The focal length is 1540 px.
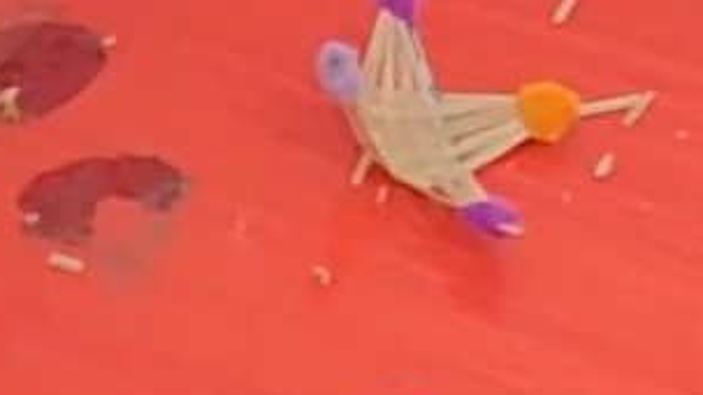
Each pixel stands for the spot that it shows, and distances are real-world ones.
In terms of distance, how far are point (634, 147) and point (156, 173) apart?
6.62 inches

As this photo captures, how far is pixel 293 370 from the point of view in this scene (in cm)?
46.6

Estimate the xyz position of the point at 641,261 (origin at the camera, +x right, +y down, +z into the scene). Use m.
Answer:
(0.094, 0.020, 0.508)

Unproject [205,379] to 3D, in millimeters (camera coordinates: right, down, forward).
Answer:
(-43, 54, 459)

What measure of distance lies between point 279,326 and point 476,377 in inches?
2.44

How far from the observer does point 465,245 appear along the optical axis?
50.7 cm

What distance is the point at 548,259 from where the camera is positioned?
505 mm

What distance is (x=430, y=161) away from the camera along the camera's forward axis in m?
0.535

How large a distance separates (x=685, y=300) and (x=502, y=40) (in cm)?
13.4

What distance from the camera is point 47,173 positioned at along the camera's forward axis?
1.681 ft

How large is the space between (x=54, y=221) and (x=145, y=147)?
46 millimetres

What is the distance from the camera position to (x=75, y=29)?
0.570m

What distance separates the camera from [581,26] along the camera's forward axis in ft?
1.963

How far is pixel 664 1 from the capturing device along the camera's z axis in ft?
2.030

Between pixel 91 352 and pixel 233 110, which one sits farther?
pixel 233 110

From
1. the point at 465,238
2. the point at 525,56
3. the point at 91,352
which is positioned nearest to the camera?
the point at 91,352

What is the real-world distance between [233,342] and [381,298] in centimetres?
5.1

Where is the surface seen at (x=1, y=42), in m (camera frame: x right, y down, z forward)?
(-0.129, -0.057, 0.561)

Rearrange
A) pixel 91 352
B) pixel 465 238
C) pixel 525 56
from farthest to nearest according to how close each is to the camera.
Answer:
1. pixel 525 56
2. pixel 465 238
3. pixel 91 352

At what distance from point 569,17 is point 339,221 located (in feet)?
0.481

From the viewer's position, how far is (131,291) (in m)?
0.481

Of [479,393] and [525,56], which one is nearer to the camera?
[479,393]
